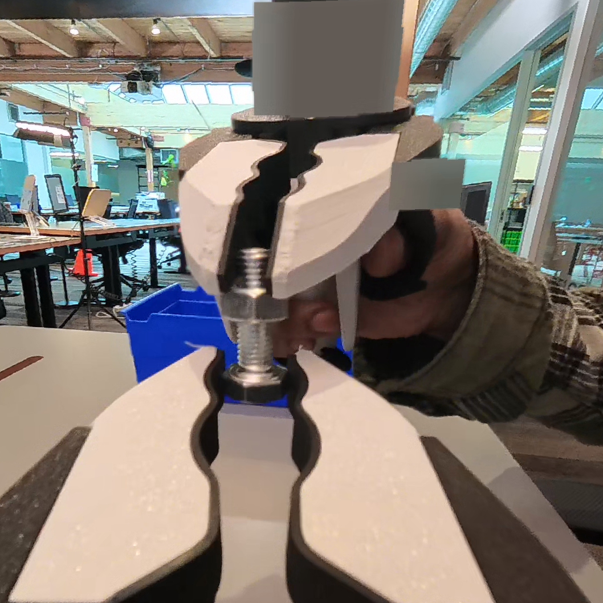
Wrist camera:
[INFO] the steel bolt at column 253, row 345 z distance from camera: 11.7 cm
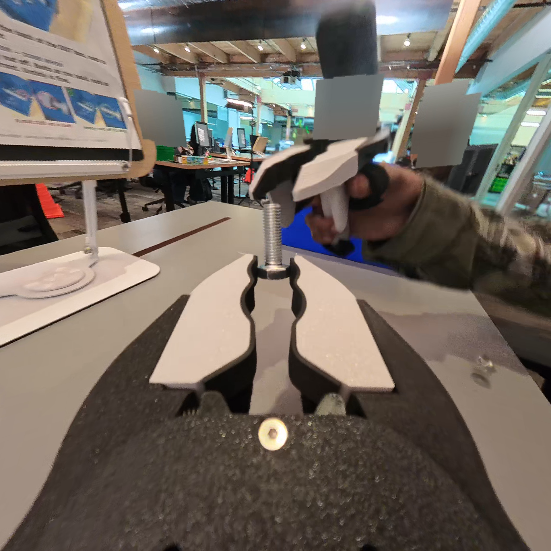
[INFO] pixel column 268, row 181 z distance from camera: 16.3 cm
